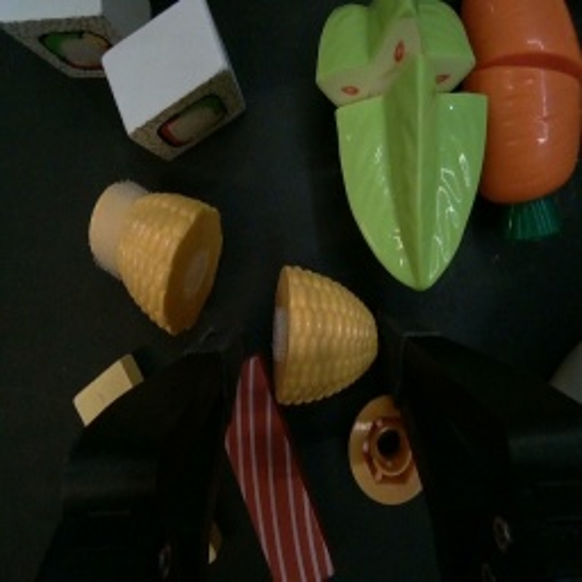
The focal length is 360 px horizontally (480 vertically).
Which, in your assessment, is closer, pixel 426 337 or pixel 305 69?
pixel 426 337

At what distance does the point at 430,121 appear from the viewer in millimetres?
108

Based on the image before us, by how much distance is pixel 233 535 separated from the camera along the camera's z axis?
161 millimetres

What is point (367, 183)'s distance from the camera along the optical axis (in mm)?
121

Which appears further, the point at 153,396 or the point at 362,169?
the point at 362,169

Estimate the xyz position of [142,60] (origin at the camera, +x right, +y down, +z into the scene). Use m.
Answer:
(-0.051, -0.058, 0.120)

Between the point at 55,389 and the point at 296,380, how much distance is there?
0.393ft

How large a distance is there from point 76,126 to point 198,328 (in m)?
0.089

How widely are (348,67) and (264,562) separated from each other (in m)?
0.157

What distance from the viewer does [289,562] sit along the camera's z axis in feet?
0.476

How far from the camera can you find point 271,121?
153 millimetres

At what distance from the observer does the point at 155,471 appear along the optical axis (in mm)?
70

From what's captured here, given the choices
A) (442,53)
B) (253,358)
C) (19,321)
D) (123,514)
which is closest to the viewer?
(123,514)

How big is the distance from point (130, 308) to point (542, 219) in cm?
16.8

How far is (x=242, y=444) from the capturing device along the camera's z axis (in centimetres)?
14.4

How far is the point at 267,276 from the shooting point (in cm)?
15.5

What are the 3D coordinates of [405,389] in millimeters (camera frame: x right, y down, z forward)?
(39, 26, 123)

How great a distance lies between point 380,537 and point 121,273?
13.6 cm

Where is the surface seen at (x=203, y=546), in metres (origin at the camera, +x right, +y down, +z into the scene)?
(-0.025, 0.054, 0.100)

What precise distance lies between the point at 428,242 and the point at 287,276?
0.158ft

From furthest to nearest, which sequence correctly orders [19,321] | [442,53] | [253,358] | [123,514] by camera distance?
[19,321]
[253,358]
[442,53]
[123,514]

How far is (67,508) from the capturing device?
0.070 metres
